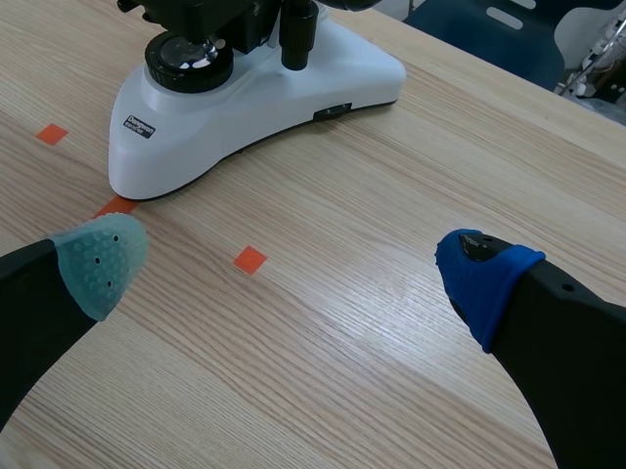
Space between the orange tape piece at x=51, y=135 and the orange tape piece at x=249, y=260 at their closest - 194mm
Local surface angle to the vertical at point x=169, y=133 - 69 degrees
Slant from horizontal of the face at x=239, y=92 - 40 degrees
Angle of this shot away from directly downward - 30 degrees
